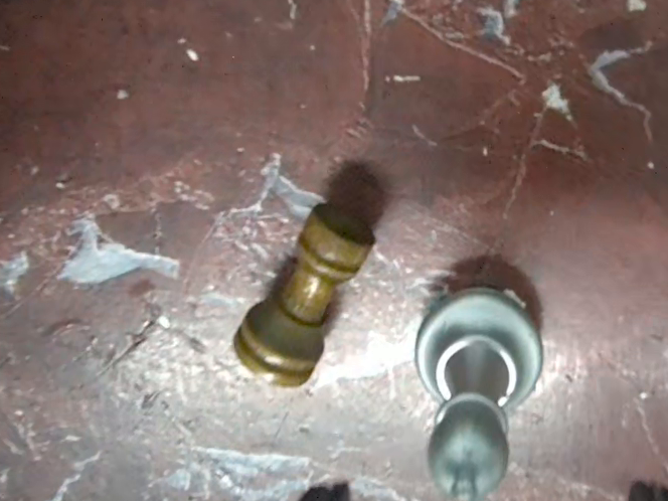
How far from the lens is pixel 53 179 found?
0.512 feet

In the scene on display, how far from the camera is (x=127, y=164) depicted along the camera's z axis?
150 mm

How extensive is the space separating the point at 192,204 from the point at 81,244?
2.6 centimetres

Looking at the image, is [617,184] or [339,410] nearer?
[617,184]

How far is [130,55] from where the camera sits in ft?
0.464

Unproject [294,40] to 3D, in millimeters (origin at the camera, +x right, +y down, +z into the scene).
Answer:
(-7, -38, 131)

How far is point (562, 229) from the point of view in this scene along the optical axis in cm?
13.1

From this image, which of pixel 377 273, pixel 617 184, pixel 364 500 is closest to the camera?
pixel 617 184

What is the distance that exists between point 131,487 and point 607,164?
0.425 feet

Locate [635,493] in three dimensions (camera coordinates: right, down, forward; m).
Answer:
(0.041, 0.031, 0.091)

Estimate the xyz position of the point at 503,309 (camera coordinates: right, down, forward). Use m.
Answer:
(0.034, 0.011, 0.134)

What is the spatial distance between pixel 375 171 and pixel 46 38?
6.9 cm

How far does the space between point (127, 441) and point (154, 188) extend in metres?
0.058

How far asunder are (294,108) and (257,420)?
0.068m

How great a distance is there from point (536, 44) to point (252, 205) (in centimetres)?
6.6

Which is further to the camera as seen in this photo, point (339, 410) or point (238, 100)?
point (339, 410)

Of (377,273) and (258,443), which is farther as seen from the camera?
(258,443)

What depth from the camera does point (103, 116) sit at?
5.82 inches

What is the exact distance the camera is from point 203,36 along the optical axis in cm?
13.6

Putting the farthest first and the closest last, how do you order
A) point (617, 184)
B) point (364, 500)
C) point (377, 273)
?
point (364, 500)
point (377, 273)
point (617, 184)

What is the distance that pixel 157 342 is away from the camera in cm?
16.5

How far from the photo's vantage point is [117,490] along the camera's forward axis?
18.3cm

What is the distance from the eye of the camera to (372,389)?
0.511ft
